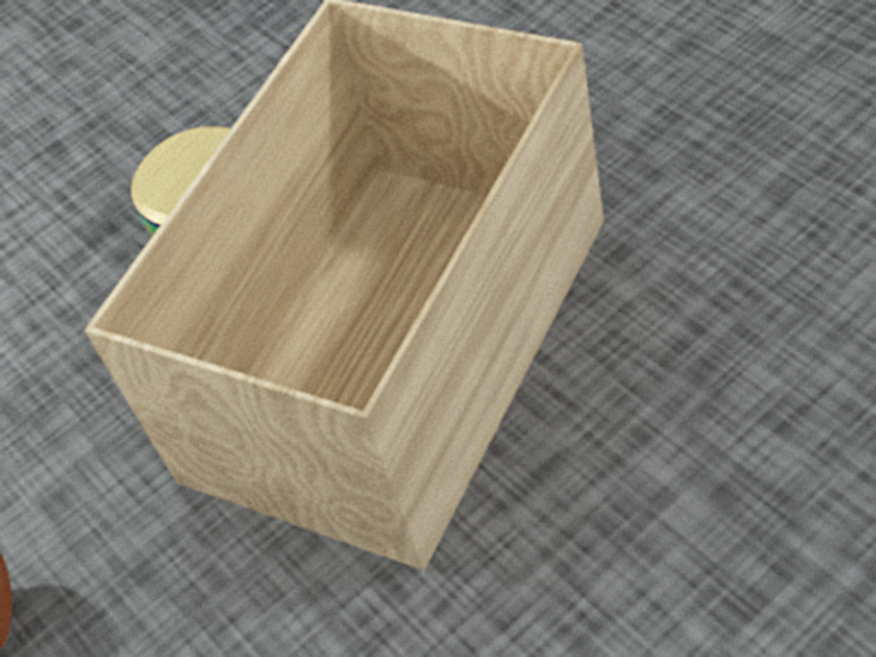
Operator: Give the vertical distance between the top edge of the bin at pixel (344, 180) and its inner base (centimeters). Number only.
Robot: 13.7
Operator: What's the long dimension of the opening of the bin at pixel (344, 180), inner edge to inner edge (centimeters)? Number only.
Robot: 24.3
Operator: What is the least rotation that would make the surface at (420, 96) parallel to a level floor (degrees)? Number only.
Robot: 90
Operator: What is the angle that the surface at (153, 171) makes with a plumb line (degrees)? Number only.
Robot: 90
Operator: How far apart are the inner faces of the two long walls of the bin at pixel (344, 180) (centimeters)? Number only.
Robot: 15.0
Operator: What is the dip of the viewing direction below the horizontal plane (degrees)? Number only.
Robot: 51
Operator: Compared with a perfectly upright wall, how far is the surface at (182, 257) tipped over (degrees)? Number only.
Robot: 0
